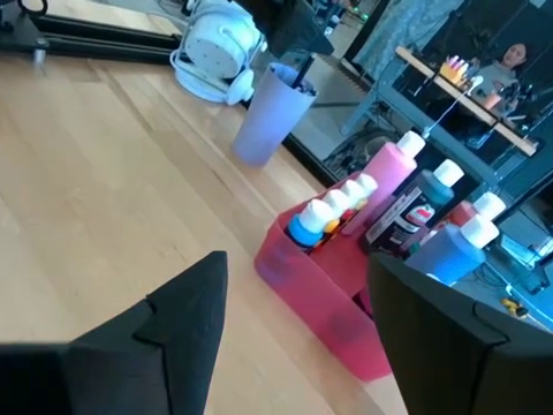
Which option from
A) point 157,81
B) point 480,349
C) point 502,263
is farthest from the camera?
point 502,263

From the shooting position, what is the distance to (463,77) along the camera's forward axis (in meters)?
2.773

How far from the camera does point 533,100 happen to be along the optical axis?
3.092 metres

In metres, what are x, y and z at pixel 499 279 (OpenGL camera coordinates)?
(1.649, -0.532, -2.806)

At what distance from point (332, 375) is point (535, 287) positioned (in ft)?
10.749

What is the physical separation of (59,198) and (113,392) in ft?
1.126

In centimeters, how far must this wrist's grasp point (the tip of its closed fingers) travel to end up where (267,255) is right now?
27.4

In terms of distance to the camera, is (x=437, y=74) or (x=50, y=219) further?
(x=437, y=74)

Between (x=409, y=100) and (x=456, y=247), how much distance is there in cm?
291.8

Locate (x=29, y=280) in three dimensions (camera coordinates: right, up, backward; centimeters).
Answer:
(-18.4, -5.4, -27.2)

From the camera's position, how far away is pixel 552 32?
9.919 ft

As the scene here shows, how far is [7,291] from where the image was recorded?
25.9 centimetres

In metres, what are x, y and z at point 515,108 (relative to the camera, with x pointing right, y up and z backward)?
(1.897, 0.783, -2.998)

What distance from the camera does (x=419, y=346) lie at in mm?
79

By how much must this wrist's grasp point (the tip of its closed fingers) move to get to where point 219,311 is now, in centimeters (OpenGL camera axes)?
(-2.2, -0.9, 1.5)

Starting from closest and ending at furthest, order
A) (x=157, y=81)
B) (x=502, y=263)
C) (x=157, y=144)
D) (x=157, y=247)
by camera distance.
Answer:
(x=157, y=247) < (x=157, y=144) < (x=157, y=81) < (x=502, y=263)

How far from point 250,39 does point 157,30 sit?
248mm

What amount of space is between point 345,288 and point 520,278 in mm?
3147

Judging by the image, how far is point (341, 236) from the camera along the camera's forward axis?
0.536 metres

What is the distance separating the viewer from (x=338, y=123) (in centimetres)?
340.3

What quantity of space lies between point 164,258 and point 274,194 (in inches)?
8.42

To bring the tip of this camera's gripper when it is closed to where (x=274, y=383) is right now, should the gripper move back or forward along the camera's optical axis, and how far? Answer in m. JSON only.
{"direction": "forward", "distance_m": 0.211}

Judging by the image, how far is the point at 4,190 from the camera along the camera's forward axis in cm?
31.1

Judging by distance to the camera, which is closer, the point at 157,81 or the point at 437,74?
the point at 157,81

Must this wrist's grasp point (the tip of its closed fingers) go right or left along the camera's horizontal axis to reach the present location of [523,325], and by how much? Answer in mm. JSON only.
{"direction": "right", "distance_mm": 36}

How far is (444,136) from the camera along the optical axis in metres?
2.839
